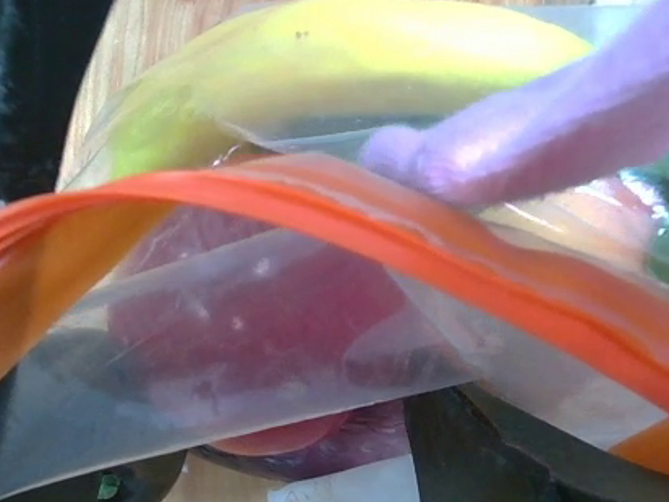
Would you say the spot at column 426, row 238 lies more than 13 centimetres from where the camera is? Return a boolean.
false
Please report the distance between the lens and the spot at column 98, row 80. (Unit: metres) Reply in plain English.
In camera coordinates, the spot at column 98, row 80 has a depth of 0.277 metres.
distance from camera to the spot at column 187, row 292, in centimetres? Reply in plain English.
Seen from the camera, the spot at column 187, row 292 lies at a depth of 8.8 centimetres.
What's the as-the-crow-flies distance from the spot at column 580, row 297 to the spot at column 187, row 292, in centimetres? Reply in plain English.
The segment joining the spot at column 580, row 297 and the spot at column 187, row 292 has a length of 5.2 centimetres.
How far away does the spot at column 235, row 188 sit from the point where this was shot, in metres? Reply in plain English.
The spot at column 235, row 188 lies at roughly 0.068 metres from the camera.
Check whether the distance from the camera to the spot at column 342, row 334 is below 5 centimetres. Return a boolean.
false
